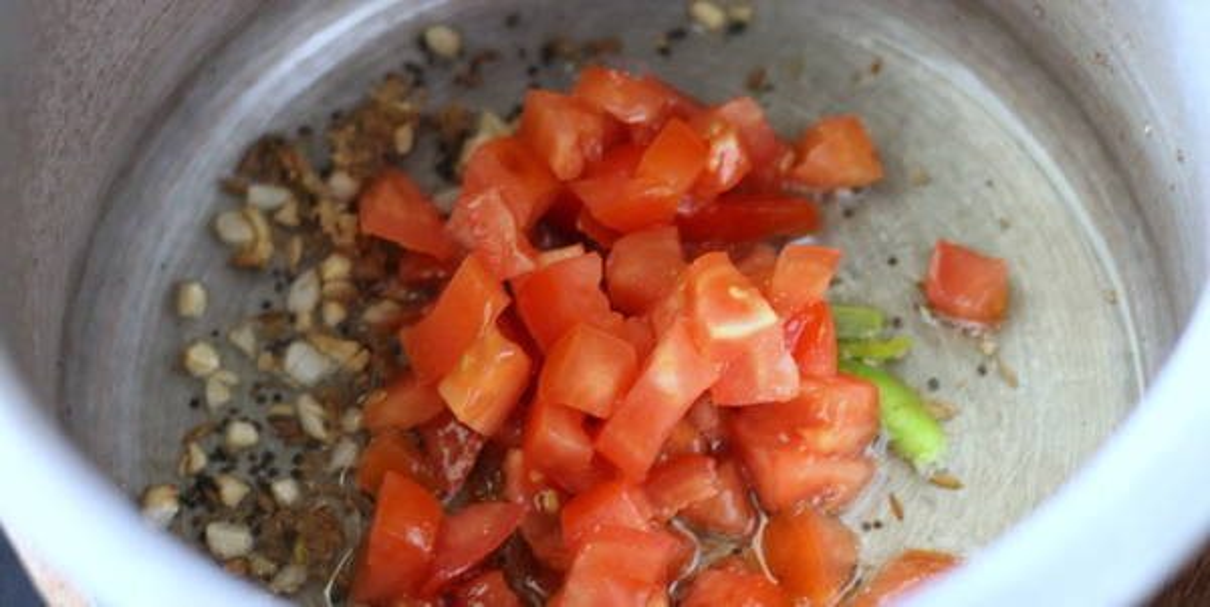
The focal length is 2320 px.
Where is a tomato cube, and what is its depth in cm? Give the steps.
Pixel: (587, 370)
Endpoints: (539, 390), (634, 353)
Apparent span = sqrt((634 - 539)**2 + (390 - 353)**2) = 102 px
Physical span ~ 1.4 cm
Distance from the camera = focal length * physical span / apparent span = 2320 * 1.4 / 102 = 31.8 cm
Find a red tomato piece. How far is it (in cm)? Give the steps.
Pixel: (656, 402)
Endpoints: (618, 466), (692, 341)
Apparent span = sqrt((692 - 618)**2 + (466 - 341)**2) = 145 px
Physical span ~ 2.0 cm
Distance from the camera = focal length * physical span / apparent span = 2320 * 2.0 / 145 = 32.0 cm
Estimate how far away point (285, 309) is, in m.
0.354
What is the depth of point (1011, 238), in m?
0.362
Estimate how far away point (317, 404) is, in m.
0.344
